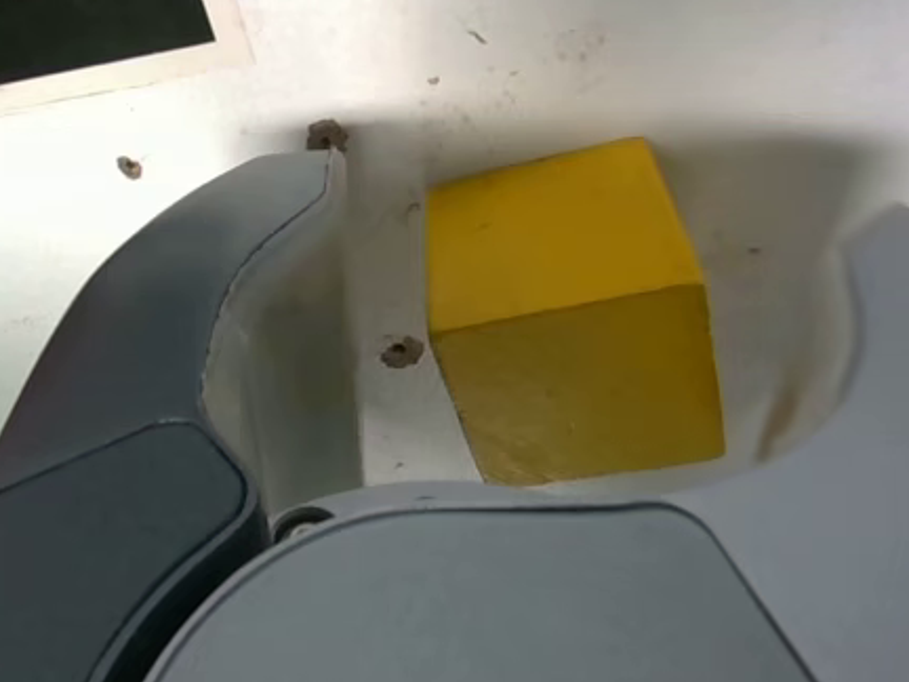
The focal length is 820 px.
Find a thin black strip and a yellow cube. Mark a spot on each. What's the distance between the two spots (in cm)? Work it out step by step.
Thin black strip: pixel (118, 3), depth ≈ 13.9 cm
Yellow cube: pixel (567, 291), depth ≈ 12.1 cm
Offset across the image ≈ 8.5 cm
Depth offset = 13.9 − 12.1 = 1.8 cm
Straight-line distance = √(offset across the image² + depth offset²) = √(8.5² + 1.8²) = 8.7 cm
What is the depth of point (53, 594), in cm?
6.3
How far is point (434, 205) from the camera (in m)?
0.152
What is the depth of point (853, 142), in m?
0.144
